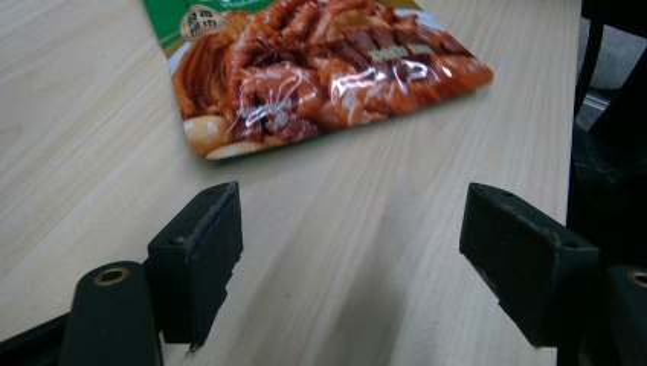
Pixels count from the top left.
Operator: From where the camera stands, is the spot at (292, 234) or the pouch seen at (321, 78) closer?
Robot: the spot at (292, 234)
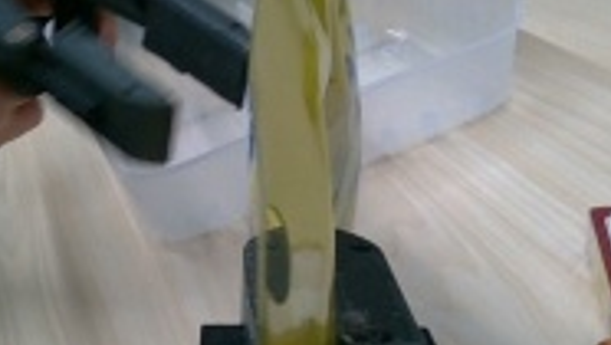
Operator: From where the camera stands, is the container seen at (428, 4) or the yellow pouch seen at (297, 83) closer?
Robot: the yellow pouch
